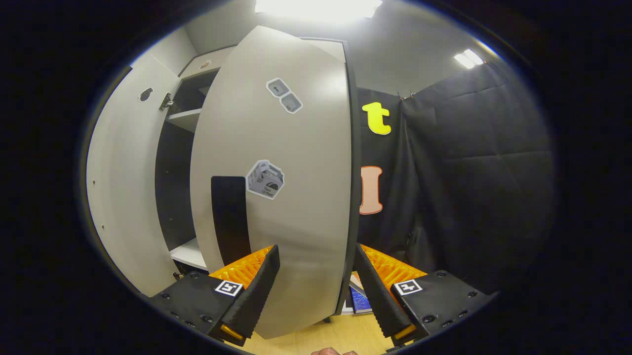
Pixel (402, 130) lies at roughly 92.8 cm from the camera.
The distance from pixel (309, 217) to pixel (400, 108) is 117.1 cm.
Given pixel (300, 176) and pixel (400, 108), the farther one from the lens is pixel (400, 108).
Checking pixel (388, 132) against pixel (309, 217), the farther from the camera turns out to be pixel (388, 132).
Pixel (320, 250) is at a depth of 26.3 cm.
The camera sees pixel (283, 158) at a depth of 24.4 cm.
